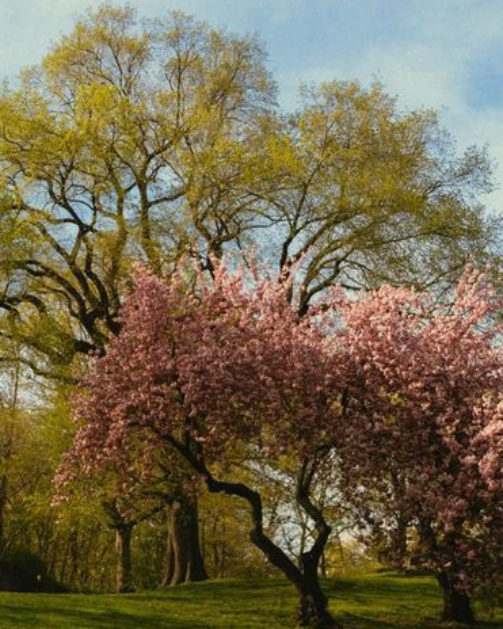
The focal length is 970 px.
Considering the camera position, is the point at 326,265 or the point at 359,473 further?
the point at 326,265

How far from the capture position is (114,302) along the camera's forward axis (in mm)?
37786

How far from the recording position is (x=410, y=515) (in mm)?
26332

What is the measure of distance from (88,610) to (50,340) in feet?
34.3

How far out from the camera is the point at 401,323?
28385mm

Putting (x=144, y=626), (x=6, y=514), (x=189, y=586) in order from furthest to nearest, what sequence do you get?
(x=6, y=514), (x=189, y=586), (x=144, y=626)

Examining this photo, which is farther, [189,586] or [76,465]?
[189,586]

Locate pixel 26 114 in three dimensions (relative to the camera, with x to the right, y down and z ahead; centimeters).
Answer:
(-815, -719, 3569)

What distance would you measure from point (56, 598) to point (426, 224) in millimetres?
19598

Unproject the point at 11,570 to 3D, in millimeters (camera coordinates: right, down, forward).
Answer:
(-9707, 10312, 38094)

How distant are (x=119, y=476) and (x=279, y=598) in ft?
26.6

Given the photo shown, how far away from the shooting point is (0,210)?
108 feet

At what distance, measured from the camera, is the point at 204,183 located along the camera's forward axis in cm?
3764

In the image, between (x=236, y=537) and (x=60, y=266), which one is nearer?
(x=60, y=266)

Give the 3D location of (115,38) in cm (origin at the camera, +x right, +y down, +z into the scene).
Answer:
(-554, -1111, 4062)

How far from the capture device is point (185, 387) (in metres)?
27.1

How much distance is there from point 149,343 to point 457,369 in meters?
8.72

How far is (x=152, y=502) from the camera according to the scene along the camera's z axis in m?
35.3

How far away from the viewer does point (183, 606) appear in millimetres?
31092

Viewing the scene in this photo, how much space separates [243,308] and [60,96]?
1515cm

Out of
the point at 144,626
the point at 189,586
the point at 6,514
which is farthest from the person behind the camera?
the point at 6,514

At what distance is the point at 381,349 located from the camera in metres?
27.9

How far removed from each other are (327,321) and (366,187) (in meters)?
7.97
